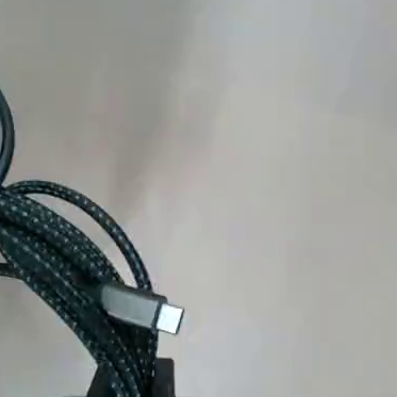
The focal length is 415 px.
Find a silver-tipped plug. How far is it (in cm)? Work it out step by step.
Location: (143, 304)
Edges: (100, 297), (181, 320)
Size in the image = sqrt((181 - 100)^2 + (320 - 297)^2) = 84 px
Actual size ≈ 2.5 cm
Distance from the camera = focal length * actual size / size in the image = 415 * 2.5 / 84 = 12.4 cm
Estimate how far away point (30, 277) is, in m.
0.120
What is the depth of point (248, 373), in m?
0.336
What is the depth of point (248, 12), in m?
0.275
